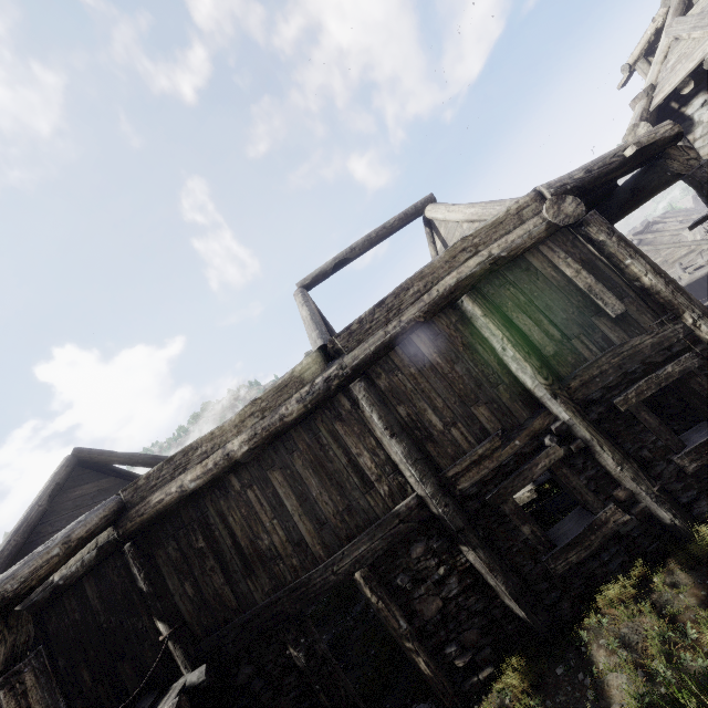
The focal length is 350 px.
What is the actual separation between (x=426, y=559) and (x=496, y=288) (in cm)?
451

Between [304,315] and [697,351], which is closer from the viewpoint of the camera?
[697,351]

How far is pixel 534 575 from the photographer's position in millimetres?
5281

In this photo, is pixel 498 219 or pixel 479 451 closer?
pixel 479 451

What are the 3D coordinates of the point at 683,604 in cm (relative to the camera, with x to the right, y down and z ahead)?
(407, 310, 438)

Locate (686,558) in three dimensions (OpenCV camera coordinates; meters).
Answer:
(4.41, 2.71, 4.70)

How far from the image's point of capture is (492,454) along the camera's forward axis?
5594 mm

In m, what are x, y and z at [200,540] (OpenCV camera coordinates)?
(-2.58, 3.13, 5.95)

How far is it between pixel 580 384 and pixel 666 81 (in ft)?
26.9

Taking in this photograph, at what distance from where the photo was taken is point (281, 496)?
5.99m

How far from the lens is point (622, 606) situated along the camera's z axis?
4.86 metres

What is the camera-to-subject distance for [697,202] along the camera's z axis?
70.6 meters

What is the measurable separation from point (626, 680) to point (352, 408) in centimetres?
466

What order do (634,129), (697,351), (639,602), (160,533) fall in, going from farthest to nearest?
(634,129) > (160,533) > (697,351) > (639,602)

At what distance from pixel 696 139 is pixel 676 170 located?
4.04 m

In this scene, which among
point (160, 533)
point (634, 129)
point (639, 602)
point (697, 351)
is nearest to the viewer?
point (639, 602)

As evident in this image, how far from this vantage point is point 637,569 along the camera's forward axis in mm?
4984

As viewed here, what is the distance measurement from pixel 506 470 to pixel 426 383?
1.83 meters

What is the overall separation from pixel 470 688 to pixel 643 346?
571cm

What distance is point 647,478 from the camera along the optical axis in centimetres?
520

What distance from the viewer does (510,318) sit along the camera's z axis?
584cm

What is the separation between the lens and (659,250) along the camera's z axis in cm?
2614
